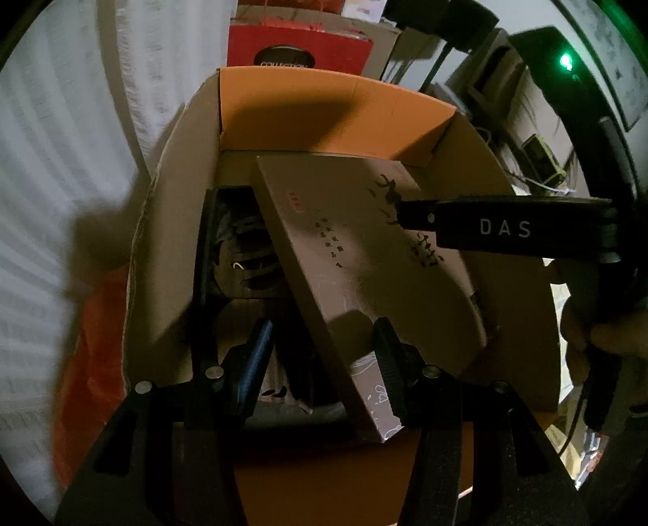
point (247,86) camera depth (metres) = 0.16
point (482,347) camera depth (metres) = 0.15
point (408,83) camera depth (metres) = 0.83
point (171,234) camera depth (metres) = 0.12
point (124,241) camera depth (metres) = 0.25
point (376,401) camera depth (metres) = 0.10
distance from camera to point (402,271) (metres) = 0.15
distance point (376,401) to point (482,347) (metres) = 0.11
